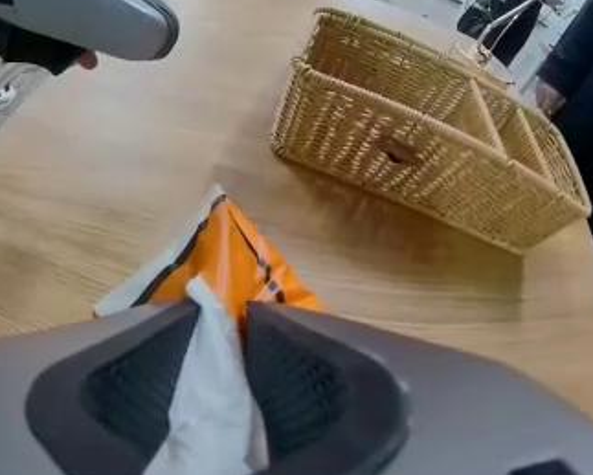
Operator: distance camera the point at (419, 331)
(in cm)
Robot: Roughly 21.9 cm
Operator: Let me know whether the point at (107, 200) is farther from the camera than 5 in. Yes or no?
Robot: Yes
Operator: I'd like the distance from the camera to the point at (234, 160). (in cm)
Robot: Roughly 22.7 cm
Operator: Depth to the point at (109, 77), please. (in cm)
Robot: Roughly 22.0 cm
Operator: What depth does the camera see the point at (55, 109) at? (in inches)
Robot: Roughly 7.3 in
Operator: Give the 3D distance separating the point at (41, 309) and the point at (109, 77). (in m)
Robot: Roughly 0.245 m
